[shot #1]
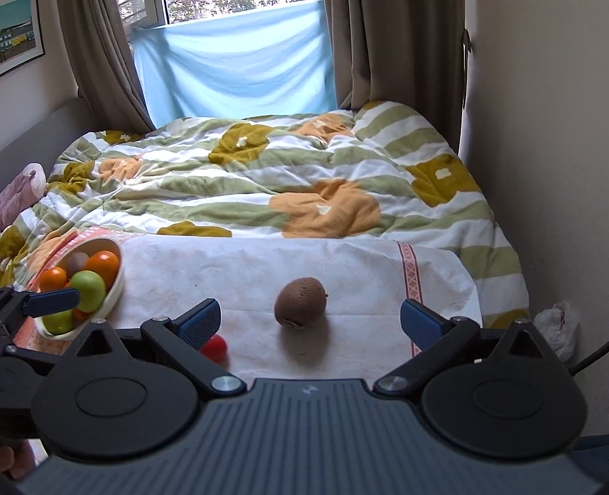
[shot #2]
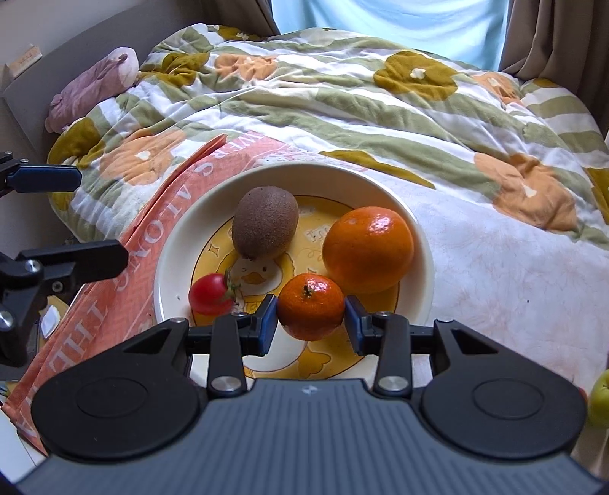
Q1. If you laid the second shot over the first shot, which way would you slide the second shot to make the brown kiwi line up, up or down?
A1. down

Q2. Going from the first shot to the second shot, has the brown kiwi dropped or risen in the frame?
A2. risen

